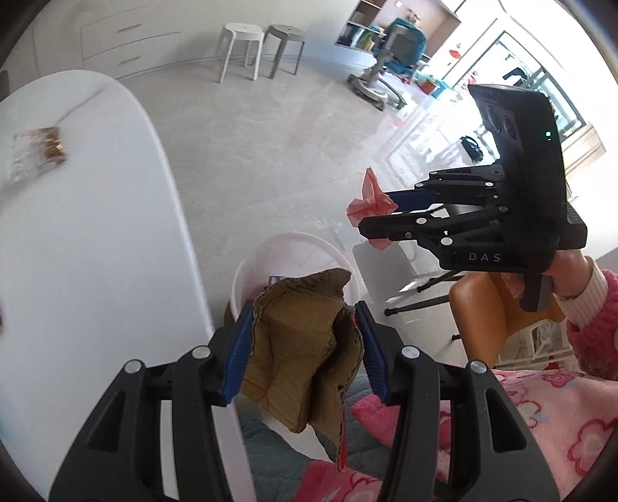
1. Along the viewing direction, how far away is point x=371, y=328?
0.09 metres
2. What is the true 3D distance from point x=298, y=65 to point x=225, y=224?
1.63 metres
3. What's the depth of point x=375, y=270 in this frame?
1.21 metres
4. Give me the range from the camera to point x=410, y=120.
2.10 metres
